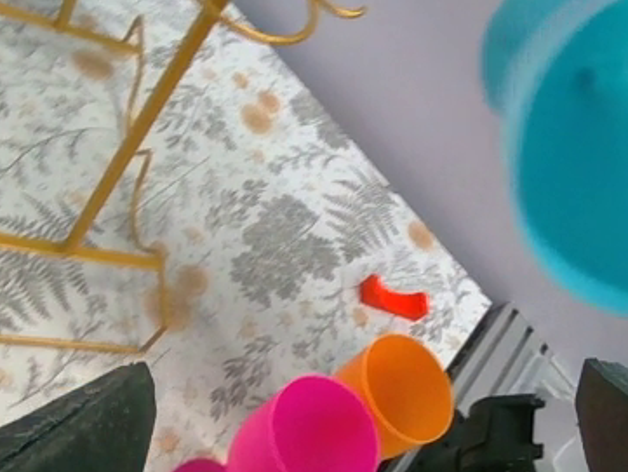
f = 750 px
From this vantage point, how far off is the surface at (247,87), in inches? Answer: That's 34.5 in.
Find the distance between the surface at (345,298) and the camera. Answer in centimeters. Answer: Estimated at 78.3 cm.
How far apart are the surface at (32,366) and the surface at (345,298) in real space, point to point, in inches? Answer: About 12.9 in.
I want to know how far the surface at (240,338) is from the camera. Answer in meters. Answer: It's about 0.681 m away.
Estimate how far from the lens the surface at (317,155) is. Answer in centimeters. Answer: The camera is 88.1 cm from the surface at (317,155).
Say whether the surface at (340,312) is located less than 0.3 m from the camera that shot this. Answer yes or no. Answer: No
